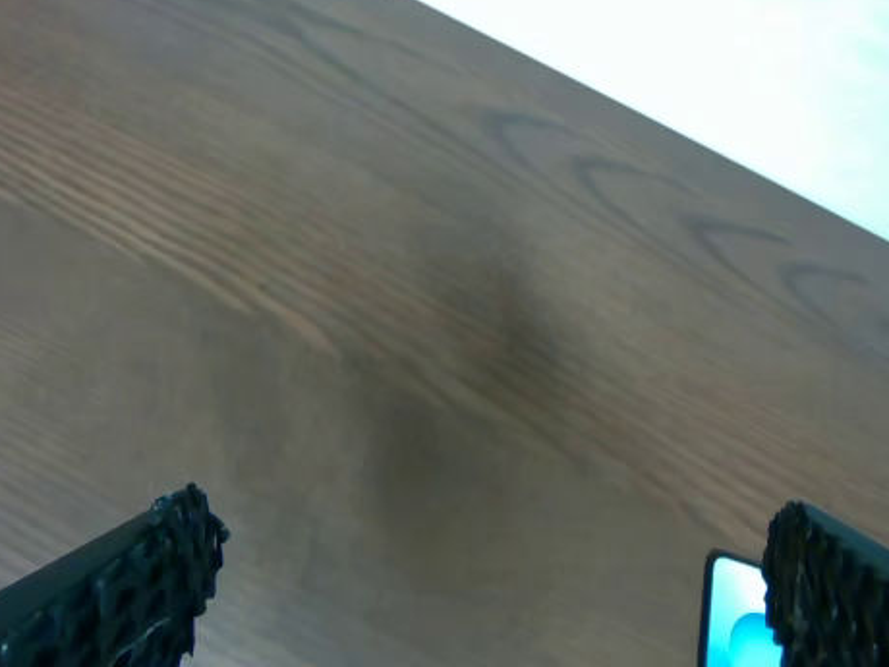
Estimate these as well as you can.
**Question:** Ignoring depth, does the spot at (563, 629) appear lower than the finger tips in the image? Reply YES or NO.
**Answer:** YES

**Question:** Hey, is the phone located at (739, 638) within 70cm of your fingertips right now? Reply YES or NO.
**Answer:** YES

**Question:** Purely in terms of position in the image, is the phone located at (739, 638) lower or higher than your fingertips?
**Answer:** lower

